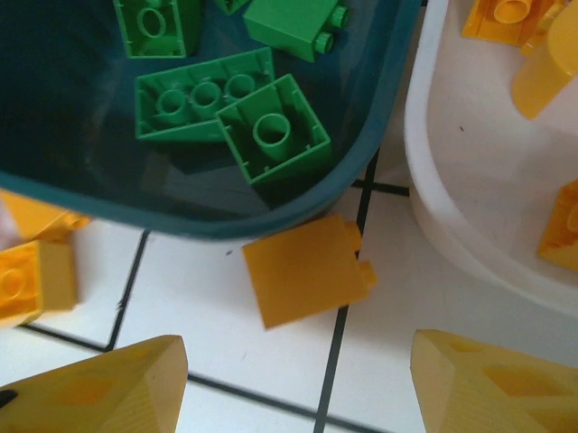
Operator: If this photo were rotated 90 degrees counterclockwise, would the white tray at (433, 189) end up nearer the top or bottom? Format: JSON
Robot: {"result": "top"}
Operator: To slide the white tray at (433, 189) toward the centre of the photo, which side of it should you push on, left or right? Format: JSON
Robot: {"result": "right"}
